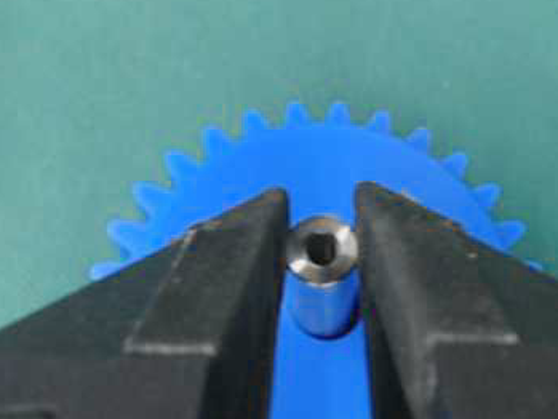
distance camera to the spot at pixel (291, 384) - 19 cm
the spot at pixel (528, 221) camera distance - 23 cm
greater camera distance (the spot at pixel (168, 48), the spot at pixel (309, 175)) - the spot at pixel (168, 48)
